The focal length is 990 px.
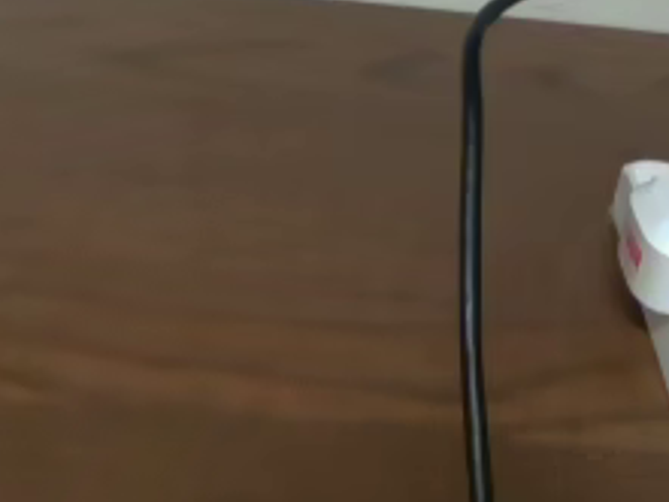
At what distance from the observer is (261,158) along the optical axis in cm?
45.4

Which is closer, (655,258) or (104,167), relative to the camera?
(655,258)

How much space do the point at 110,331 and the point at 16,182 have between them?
0.107 meters

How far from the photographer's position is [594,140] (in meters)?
0.480

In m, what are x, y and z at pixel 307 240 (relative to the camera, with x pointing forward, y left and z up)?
(0.406, 0.010, 0.005)

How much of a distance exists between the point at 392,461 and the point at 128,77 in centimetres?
27.7

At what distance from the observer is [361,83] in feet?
1.694

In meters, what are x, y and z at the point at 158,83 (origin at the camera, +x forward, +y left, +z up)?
(0.505, 0.089, 0.086)

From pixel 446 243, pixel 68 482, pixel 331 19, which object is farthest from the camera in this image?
pixel 331 19

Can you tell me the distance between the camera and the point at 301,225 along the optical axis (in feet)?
1.358

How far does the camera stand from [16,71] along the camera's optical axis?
0.510 m

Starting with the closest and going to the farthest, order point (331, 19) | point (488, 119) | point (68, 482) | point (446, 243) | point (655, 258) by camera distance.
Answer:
point (68, 482) < point (655, 258) < point (446, 243) < point (488, 119) < point (331, 19)

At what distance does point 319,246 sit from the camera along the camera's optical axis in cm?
40.3

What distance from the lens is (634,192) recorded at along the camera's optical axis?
35.4 cm

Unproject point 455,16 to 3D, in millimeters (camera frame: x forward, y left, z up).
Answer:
(593, -75, 145)

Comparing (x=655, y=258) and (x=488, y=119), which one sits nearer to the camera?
(x=655, y=258)

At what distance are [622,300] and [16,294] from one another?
228mm

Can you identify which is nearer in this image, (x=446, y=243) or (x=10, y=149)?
(x=446, y=243)

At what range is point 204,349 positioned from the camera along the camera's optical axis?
13.95 inches

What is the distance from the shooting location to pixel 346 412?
33.1cm

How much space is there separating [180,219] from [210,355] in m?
0.083

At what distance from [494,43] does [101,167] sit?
246mm
